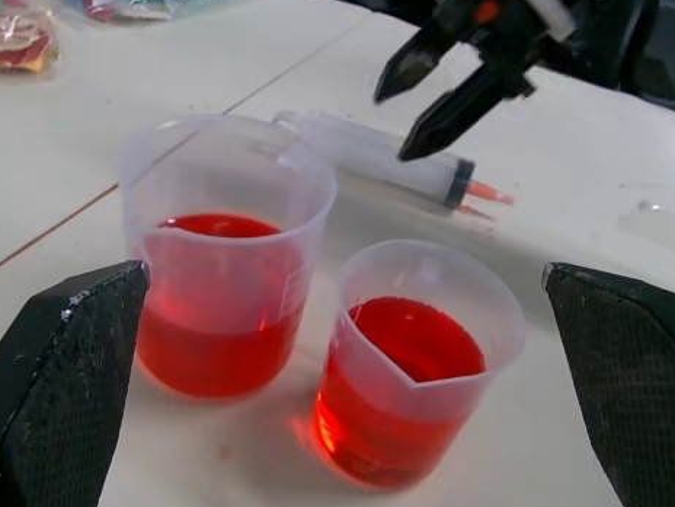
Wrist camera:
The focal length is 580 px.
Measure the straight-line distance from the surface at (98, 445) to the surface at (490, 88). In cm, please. 30.7 centimetres
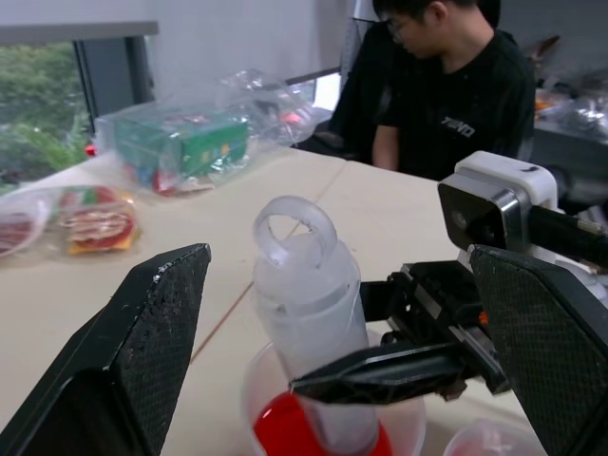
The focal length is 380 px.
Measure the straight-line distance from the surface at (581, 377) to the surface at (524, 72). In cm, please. 99.3 centimetres
